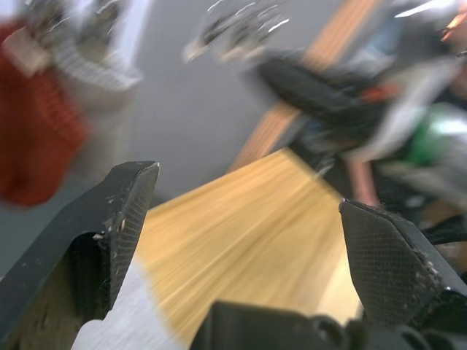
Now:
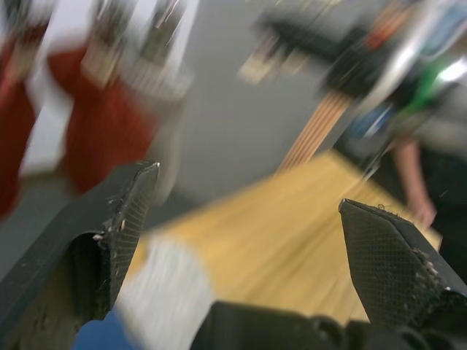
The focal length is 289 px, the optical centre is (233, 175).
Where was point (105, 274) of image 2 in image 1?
on the gripper
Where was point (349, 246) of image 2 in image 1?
on the gripper
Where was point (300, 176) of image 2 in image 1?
[254, 174]
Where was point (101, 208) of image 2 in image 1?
on the gripper
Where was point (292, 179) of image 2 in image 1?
[246, 177]
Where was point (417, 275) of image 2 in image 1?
on the gripper
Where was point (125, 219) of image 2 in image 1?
on the gripper
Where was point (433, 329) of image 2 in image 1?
on the gripper
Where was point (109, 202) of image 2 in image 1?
on the gripper
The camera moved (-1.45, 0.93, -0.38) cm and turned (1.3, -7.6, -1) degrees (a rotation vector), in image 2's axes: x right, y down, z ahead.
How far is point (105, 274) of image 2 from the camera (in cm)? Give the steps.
In image 1: it moves with the camera, so can't triangulate
Depth ≈ 6.2 cm
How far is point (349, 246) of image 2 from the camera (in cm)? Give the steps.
In image 1: it moves with the camera, so can't triangulate
Depth ≈ 9.7 cm
